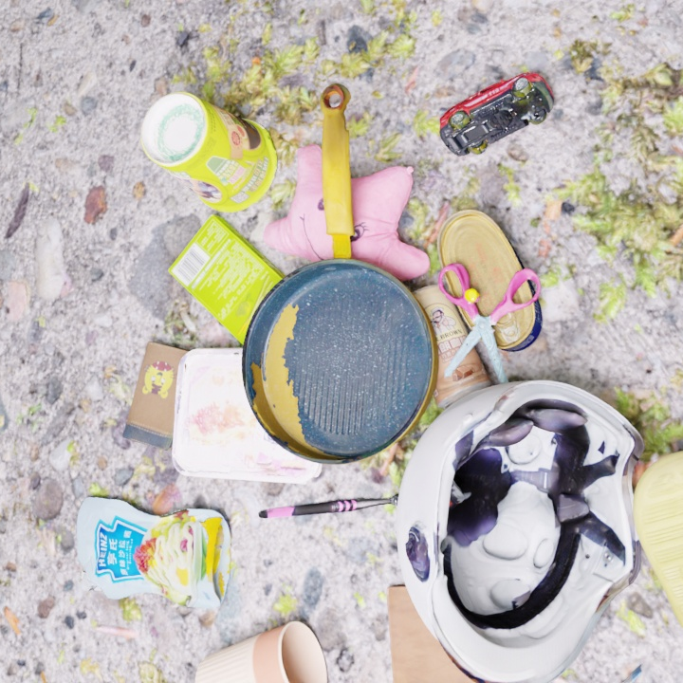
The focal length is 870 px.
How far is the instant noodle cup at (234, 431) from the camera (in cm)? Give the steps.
Edge pixels: (174, 464), (323, 465)
Actual size: about 15.8 cm
Size in pixels = sqrt((323 - 174)^2 + (465 - 464)^2) = 149 px
Distance from the camera = focal length * actual size / size in pixels = 870 * 15.8 / 149 = 92.3 cm
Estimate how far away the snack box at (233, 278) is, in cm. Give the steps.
Edge pixels: (212, 215), (241, 342)
Actual size: about 14.6 cm
Size in pixels = sqrt((241 - 212)^2 + (342 - 215)^2) = 130 px
Distance from the camera = focal length * actual size / size in pixels = 870 * 14.6 / 130 = 97.7 cm
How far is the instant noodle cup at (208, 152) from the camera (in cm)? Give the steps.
Edge pixels: (142, 122), (272, 182)
Actual size: about 15.6 cm
Size in pixels = sqrt((272 - 142)^2 + (182 - 122)^2) = 143 px
Distance from the camera = focal length * actual size / size in pixels = 870 * 15.6 / 143 = 94.9 cm
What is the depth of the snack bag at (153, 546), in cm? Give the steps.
Edge pixels: (75, 544), (231, 562)
Actual size: about 17.3 cm
Size in pixels = sqrt((231 - 75)^2 + (562 - 544)^2) = 157 px
Distance from the camera = focal length * actual size / size in pixels = 870 * 17.3 / 157 = 95.9 cm
